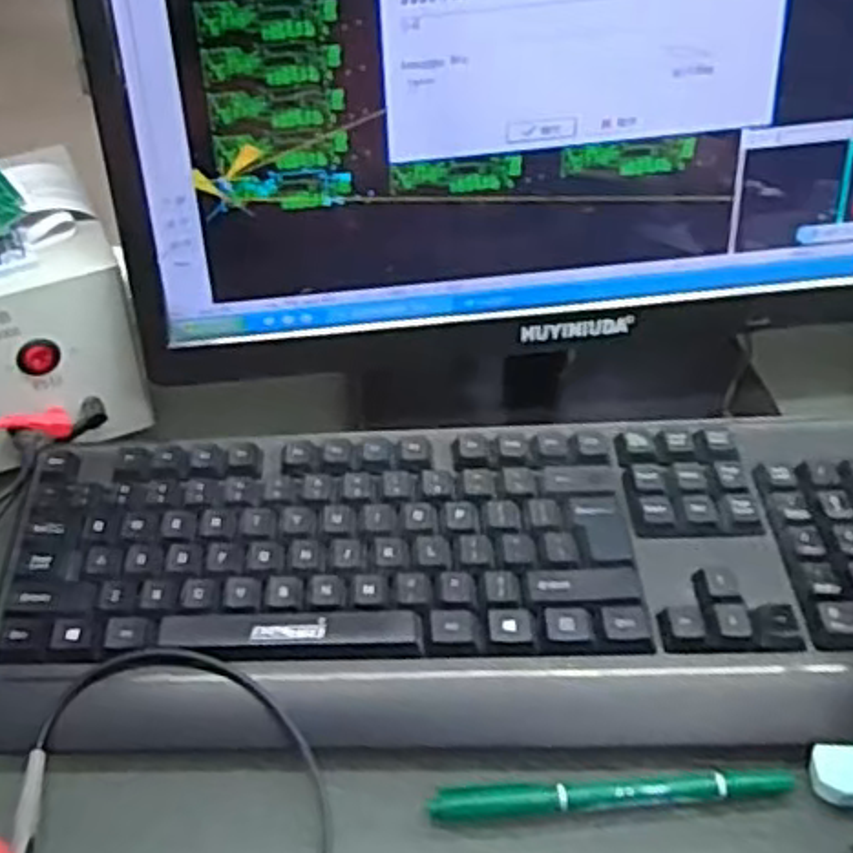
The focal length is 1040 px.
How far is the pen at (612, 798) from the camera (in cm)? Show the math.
Edges: (427, 808), (796, 780)
Real size parallel to the image plane ≈ 14.5 cm
Apparent size = √((796 - 427)² + (808 - 780)²) = 370 px
Depth = focal length · real size / apparent size = 1040 · 14.5 / 370 = 40.8 cm
